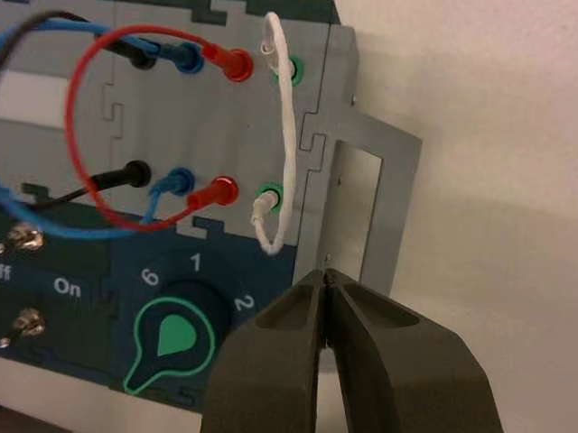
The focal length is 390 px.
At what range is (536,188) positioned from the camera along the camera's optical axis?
0.17 metres

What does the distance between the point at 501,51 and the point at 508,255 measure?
94 mm

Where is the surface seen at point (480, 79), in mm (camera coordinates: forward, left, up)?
(171, -87, 62)

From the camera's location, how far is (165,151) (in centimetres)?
18.6

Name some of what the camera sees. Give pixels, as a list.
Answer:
- white wire (289,136)

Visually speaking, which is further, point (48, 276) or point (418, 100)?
point (48, 276)

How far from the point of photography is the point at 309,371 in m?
0.07

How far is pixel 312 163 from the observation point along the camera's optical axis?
17.3 centimetres

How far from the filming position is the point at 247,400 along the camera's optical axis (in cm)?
6.9

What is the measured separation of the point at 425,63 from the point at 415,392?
152mm

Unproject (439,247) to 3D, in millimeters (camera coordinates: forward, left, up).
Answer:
(188, -75, -16)

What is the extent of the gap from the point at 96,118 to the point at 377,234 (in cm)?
14.7

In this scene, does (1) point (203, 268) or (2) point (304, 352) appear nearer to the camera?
(2) point (304, 352)

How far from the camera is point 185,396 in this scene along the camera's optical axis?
0.21m

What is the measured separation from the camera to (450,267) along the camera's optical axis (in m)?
0.19

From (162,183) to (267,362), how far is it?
11.5cm

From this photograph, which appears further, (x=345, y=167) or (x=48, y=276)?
(x=48, y=276)

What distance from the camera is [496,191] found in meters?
0.18
